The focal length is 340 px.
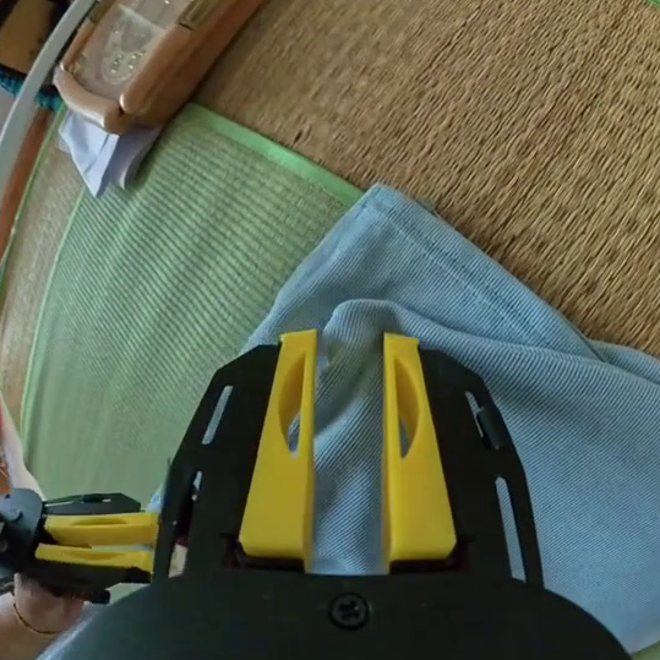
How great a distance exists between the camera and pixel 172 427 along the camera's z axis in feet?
0.93

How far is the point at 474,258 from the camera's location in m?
0.16

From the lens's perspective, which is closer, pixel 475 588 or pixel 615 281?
pixel 475 588

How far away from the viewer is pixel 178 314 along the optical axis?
0.899 ft

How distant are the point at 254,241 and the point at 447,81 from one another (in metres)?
0.17

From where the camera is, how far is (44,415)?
418 mm

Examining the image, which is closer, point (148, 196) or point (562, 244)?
point (562, 244)

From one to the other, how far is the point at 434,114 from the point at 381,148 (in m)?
0.04

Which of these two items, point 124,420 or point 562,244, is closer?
point 562,244

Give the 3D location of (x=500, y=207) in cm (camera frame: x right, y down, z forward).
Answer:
(9.3, -6.9, 17.0)

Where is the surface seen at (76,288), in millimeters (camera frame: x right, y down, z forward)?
(-308, -54, 356)

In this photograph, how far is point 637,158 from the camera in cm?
13.2

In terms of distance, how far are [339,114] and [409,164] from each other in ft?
0.21

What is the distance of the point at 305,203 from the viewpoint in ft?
0.73

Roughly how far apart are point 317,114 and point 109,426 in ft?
1.20

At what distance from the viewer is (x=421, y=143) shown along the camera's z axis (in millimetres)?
188

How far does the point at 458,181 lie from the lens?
0.590 ft

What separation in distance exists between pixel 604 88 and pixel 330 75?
18.3 cm

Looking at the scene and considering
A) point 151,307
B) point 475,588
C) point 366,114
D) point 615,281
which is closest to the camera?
point 475,588

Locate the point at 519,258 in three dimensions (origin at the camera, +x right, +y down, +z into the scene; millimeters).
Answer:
(102, -39, 167)

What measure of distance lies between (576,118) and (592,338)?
12.8 centimetres

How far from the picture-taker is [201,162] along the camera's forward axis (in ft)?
0.87

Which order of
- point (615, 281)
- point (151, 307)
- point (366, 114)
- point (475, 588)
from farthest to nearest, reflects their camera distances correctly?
point (151, 307)
point (366, 114)
point (615, 281)
point (475, 588)
